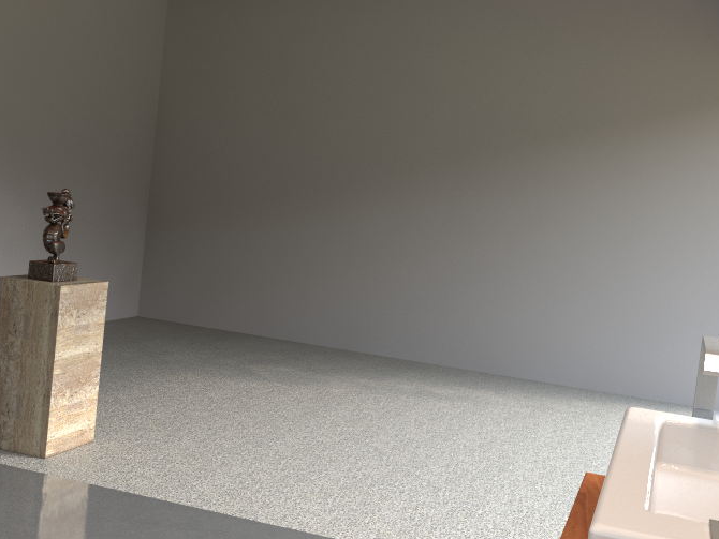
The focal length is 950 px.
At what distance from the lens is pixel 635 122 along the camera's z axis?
6.41 metres

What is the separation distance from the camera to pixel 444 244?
688 centimetres

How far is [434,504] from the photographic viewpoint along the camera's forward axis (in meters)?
3.78

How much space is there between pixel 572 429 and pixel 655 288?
61.6 inches

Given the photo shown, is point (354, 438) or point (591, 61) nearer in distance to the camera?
point (354, 438)

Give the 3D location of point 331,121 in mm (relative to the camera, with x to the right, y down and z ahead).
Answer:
(-212, -1112, 7126)

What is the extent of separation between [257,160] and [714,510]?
6.14 meters

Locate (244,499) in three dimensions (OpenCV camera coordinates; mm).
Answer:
(-431, 864, 3605)

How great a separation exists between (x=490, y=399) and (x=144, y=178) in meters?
3.36

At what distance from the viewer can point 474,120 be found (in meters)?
6.77

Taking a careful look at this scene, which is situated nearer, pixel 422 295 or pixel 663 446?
pixel 663 446

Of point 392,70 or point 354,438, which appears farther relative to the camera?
point 392,70

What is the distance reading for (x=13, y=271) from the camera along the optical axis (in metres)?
6.24

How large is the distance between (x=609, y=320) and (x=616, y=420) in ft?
3.40

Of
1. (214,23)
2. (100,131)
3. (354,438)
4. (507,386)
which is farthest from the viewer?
(214,23)

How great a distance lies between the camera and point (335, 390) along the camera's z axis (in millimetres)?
5695

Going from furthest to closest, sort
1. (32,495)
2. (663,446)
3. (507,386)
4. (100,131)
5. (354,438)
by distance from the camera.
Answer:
(100,131), (507,386), (354,438), (32,495), (663,446)

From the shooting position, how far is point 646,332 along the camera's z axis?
6.45m

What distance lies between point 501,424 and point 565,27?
2.92 meters

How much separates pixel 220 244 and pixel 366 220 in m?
1.22

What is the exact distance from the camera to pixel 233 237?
7428 millimetres

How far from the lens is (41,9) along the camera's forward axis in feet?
20.1

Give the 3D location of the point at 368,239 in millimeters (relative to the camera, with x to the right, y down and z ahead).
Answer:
(69, -224, 7070)
